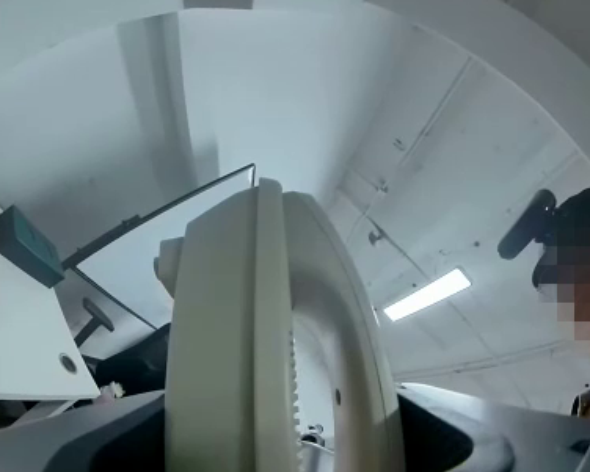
how far past the spot at pixel (309, 94) is the spot at pixel (411, 257), depth-wise
Use m. Format: JSON Answer: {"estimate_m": 1.21}
Under 3 m from the camera, the spot at pixel (371, 190)? Format: JSON Answer: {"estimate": true}
Please determine whether the spot at pixel (345, 113) is closer to the camera than the spot at pixel (269, 237). Format: JSON Answer: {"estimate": false}
Now find how far the spot at pixel (411, 257) is from the spot at pixel (418, 309). Use m. Format: JSON Answer: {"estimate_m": 0.57}
Please compute the straight-line distance between the spot at pixel (345, 113) and the spot at pixel (339, 187). Use m. Format: JSON Answer: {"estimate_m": 1.03}
How far away does the spot at pixel (418, 309) sit from the point where this was shot (m)? Format: JSON Answer: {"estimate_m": 2.28}
Please report the distance between the lens and the spot at pixel (339, 187). Use m. Format: JSON Answer: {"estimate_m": 2.62}
What is the direct line distance between the spot at pixel (309, 94) and the spot at pixel (371, 190) (m)? Format: JSON Answer: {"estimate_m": 1.32}
